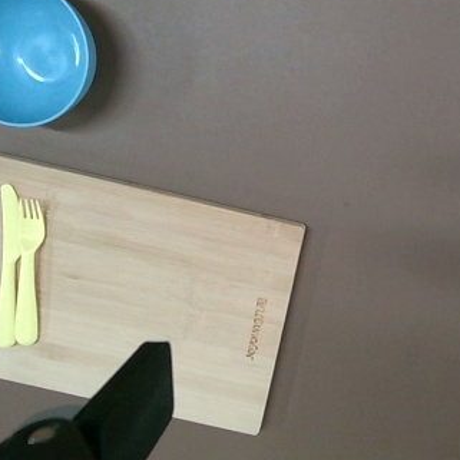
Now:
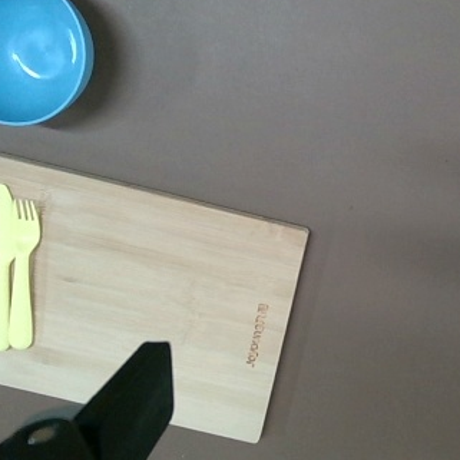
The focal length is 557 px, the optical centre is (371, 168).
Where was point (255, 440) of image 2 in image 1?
[255, 432]
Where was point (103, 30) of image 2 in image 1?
[106, 35]
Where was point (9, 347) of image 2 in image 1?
[15, 343]
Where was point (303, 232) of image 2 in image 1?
[300, 228]
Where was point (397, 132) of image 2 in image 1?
[390, 130]
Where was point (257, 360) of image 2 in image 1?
[256, 353]
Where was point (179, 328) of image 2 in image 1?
[181, 323]
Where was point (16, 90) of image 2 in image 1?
[21, 93]
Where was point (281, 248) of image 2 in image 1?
[279, 244]
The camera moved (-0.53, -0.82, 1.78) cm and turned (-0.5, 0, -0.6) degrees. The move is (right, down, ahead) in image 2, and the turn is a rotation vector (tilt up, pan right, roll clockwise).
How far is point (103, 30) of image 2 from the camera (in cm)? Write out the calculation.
In image 1: (106, 35)
Lens distortion: small
Without the rotation = (106, 35) rotated by (0.5, 0, 0.6) degrees = (107, 27)
Parallax in x = 107 - 103 = 4 px, too small to triangulate
Depth: about 52.6 cm
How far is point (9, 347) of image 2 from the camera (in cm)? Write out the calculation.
In image 1: (15, 343)
Lens distortion: too large to triangulate
Depth: about 55.6 cm
